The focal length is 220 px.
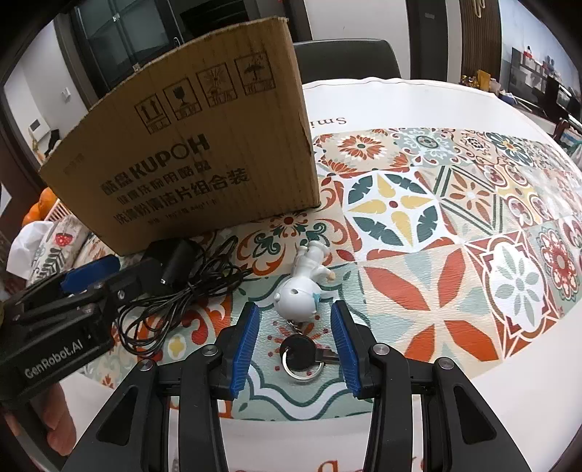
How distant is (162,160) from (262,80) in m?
0.08

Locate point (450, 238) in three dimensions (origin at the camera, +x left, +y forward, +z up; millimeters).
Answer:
(-124, 146, 9)

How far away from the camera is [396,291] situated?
13.5cm

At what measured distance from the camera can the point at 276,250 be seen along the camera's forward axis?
171 millimetres

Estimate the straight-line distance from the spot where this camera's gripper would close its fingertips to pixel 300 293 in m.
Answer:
0.01

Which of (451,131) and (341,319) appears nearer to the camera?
(341,319)

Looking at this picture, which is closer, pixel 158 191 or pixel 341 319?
pixel 341 319

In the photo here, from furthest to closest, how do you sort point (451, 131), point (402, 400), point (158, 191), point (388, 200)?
point (451, 131) → point (388, 200) → point (158, 191) → point (402, 400)

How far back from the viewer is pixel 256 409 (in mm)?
109

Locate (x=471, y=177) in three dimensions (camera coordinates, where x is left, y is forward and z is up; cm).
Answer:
(-19.2, 17.7, 7.9)

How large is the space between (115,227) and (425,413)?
257 millimetres

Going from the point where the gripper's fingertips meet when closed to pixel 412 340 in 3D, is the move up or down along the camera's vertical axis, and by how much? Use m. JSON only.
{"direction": "down", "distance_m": 0.019}

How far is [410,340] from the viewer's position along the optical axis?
0.378 feet

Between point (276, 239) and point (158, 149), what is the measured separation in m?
0.11

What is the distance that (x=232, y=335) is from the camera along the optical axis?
8.9 centimetres

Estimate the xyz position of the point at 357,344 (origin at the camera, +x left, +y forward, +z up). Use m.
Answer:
(-0.024, 0.080, -0.037)

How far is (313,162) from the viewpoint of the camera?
149 millimetres

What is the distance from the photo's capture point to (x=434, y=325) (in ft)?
0.38

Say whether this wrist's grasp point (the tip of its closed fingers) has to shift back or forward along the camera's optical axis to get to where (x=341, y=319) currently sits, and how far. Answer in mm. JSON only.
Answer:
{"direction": "back", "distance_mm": 30}

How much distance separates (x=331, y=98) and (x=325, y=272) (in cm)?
36.7

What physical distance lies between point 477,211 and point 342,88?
0.38m

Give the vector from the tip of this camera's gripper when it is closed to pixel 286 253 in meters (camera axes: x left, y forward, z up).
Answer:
(0.007, 0.039, 0.034)

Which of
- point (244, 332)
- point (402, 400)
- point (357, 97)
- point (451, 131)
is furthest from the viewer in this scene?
point (357, 97)

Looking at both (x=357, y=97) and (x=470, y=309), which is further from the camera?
(x=357, y=97)

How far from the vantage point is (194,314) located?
6.02 inches

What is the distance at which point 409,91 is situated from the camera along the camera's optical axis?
1.106 feet

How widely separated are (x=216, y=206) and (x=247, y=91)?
0.312 ft
